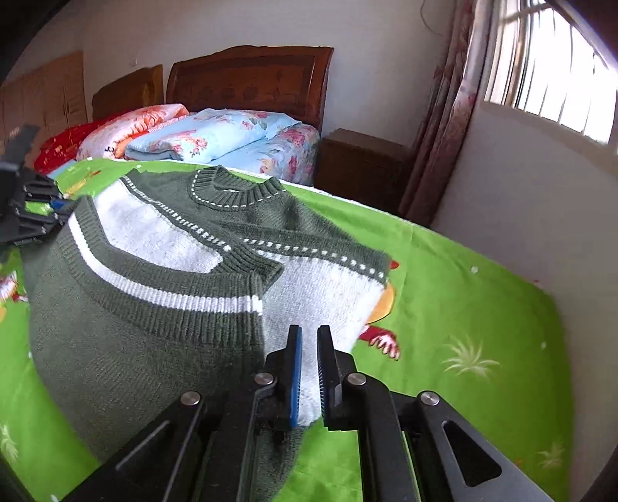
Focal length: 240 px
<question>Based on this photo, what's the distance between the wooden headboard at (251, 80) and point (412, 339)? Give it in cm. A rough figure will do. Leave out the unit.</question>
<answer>185</answer>
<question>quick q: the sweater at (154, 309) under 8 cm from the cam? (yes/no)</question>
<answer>no</answer>
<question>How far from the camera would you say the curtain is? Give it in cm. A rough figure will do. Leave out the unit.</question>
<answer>78</answer>
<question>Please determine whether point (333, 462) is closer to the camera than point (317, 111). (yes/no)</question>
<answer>yes</answer>
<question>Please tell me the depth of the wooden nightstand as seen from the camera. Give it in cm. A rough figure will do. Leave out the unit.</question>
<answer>127</answer>
